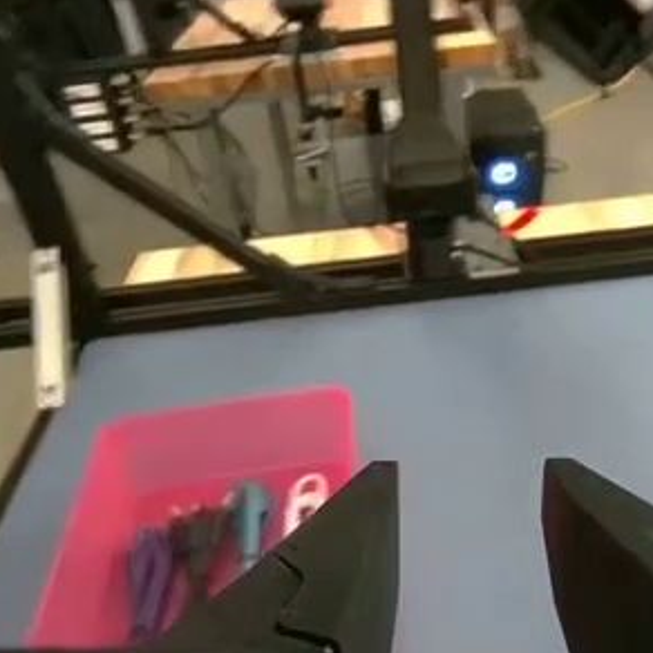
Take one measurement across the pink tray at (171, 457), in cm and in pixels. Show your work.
Physical span ≈ 21.2 cm
Edges: (47, 584), (315, 390)
Apparent span = √((315 − 47)² + (584 − 390)²) = 331 px
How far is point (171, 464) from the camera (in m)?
0.55
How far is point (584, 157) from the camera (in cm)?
313.1
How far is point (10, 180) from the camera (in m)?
0.64
